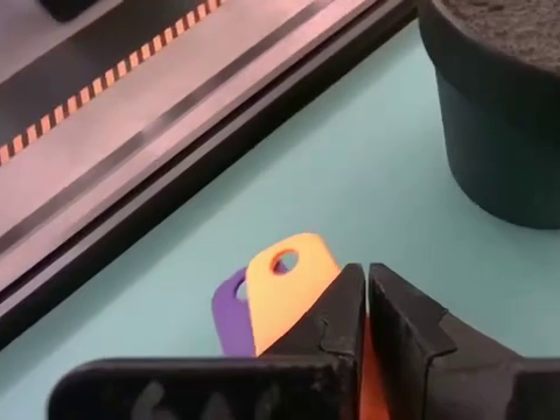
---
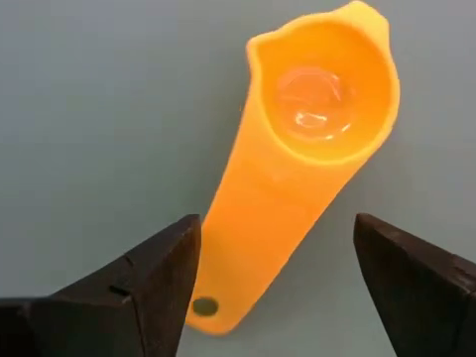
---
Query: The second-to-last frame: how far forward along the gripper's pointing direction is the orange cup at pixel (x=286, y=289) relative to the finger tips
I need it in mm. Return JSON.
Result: {"answer_mm": 5}
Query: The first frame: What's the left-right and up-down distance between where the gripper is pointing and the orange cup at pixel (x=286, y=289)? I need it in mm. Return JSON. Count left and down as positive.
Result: {"left_mm": 24, "down_mm": 7}
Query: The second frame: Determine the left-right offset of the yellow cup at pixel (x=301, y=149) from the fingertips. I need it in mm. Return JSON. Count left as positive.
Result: {"left_mm": -5}
